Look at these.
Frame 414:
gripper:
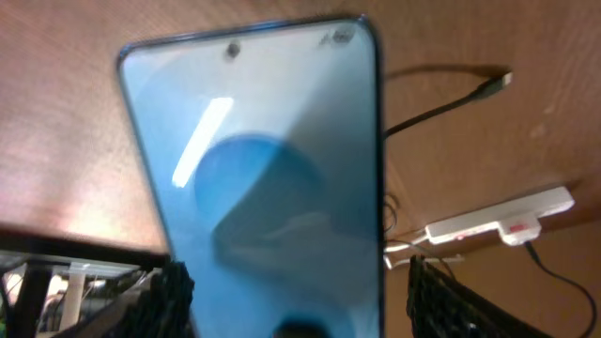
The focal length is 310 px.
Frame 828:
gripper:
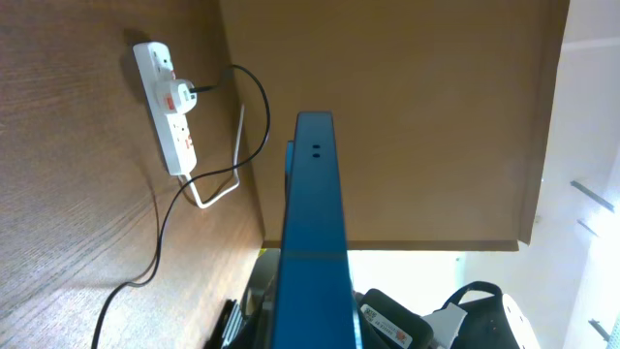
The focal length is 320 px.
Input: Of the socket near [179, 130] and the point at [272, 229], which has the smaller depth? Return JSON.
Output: {"estimate": "socket near [179, 130]"}
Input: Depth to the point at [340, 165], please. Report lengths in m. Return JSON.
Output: {"estimate_m": 0.909}
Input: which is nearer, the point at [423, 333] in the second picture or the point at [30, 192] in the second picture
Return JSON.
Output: {"estimate": "point at [423, 333] in the second picture"}
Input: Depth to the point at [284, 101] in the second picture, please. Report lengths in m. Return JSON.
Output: {"estimate_m": 0.862}
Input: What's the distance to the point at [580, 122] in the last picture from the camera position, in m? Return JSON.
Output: {"estimate_m": 2.314}
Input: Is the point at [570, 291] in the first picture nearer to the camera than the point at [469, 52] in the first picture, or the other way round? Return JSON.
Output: {"estimate": "point at [469, 52] in the first picture"}
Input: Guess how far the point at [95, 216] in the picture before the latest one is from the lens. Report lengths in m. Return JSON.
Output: {"estimate_m": 0.302}
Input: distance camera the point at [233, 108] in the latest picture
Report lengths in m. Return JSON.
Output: {"estimate_m": 0.834}
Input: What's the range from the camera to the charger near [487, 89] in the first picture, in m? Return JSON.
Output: {"estimate_m": 0.216}
